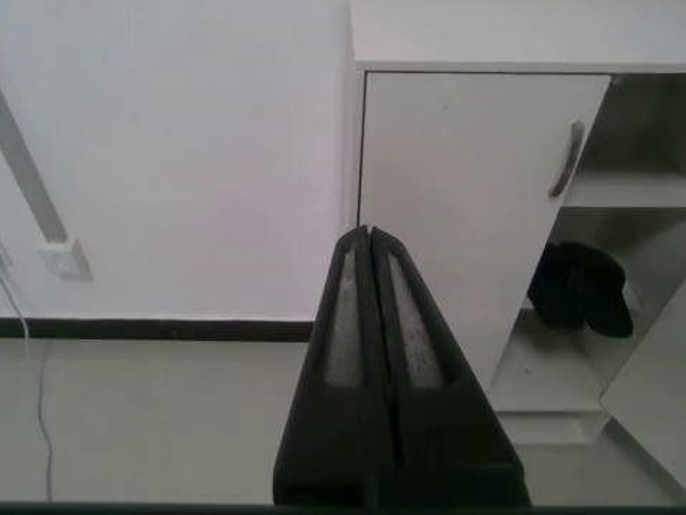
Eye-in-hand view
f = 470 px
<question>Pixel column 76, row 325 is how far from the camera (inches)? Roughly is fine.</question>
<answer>41 inches</answer>
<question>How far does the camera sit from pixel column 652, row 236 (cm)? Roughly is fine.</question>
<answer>73 centimetres</answer>
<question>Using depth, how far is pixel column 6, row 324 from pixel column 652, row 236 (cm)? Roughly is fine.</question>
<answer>130 centimetres</answer>
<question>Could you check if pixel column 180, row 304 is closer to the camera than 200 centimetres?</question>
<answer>yep</answer>
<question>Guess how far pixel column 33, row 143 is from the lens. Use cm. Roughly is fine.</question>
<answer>75 centimetres</answer>
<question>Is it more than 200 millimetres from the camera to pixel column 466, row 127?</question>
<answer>yep</answer>
